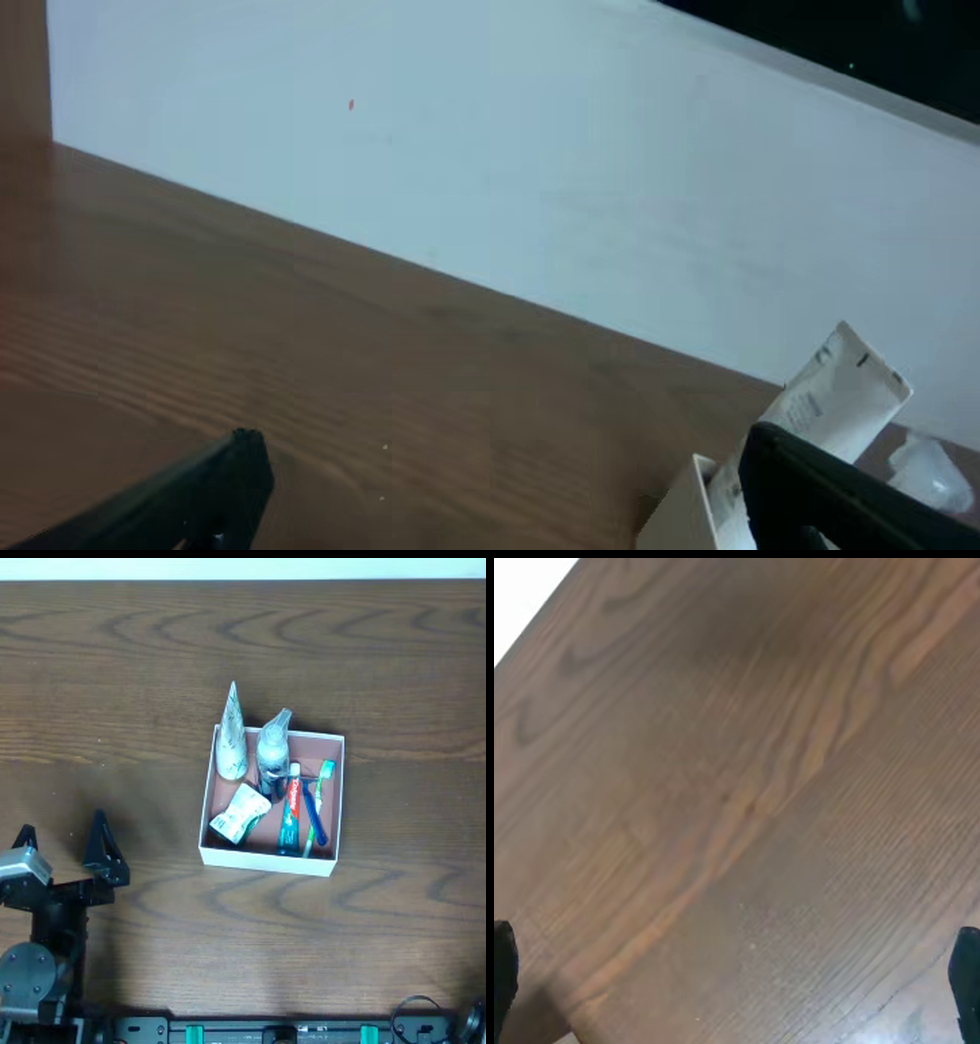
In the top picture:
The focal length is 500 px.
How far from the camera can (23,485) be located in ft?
0.875

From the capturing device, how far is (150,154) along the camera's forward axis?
0.617 m

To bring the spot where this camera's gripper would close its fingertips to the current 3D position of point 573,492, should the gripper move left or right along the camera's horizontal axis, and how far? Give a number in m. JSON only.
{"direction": "right", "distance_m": 0.063}

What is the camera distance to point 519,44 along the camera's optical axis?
0.536 meters

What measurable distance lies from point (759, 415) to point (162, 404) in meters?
0.611

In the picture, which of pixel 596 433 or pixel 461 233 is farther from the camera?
pixel 461 233

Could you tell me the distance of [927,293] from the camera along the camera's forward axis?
2.027ft

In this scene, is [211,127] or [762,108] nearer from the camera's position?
[762,108]

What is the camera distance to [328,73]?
0.565m

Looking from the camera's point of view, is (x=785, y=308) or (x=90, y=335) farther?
(x=785, y=308)

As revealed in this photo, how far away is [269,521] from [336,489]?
0.045m

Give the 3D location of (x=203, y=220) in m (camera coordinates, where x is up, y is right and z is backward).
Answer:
(0.064, -0.334, -0.569)

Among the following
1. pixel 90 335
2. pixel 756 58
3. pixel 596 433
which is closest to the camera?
pixel 90 335

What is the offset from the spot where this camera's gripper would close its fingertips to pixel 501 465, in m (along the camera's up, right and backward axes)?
(-0.116, 0.007, -0.298)

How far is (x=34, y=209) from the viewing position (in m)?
0.480

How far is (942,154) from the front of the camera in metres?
0.550

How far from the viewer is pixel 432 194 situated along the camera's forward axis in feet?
2.013

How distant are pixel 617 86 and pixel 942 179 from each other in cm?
38.8

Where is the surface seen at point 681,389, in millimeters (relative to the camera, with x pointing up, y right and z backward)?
(-135, 224, -592)

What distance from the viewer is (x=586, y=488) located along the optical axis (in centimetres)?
39.9

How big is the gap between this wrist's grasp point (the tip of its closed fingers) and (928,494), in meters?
0.289

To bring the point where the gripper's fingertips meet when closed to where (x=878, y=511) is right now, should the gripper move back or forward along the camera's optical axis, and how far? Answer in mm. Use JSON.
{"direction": "back", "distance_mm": 33}

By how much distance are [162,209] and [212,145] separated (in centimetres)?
10.3

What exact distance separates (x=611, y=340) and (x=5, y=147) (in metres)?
0.753

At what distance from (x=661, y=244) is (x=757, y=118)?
0.175 metres

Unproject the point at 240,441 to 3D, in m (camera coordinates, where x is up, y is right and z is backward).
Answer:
(-0.029, -0.045, -0.087)

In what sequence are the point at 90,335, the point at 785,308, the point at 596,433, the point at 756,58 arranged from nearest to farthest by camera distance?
the point at 90,335
the point at 596,433
the point at 756,58
the point at 785,308
